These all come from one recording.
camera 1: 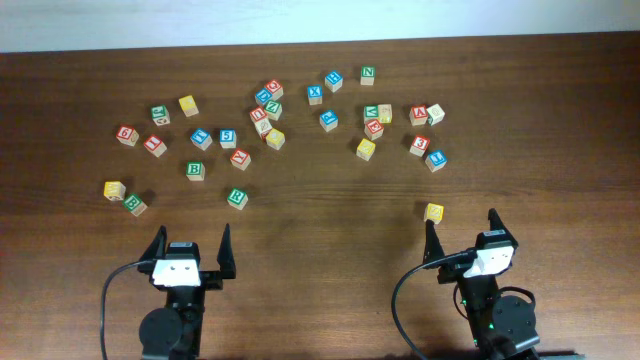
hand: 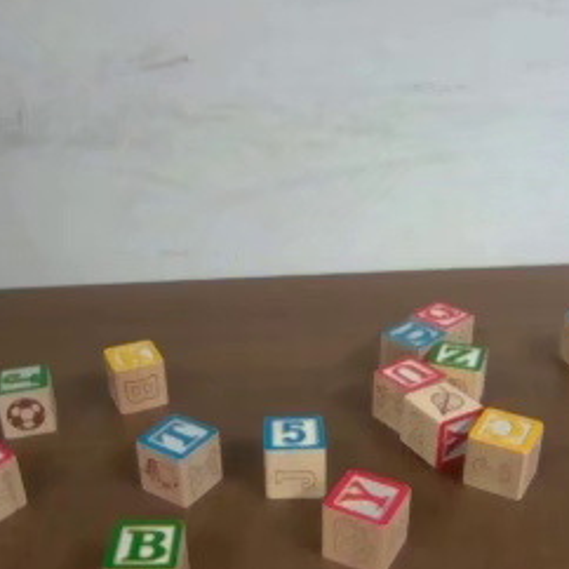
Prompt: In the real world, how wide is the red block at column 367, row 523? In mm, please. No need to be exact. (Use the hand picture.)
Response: approx. 39 mm

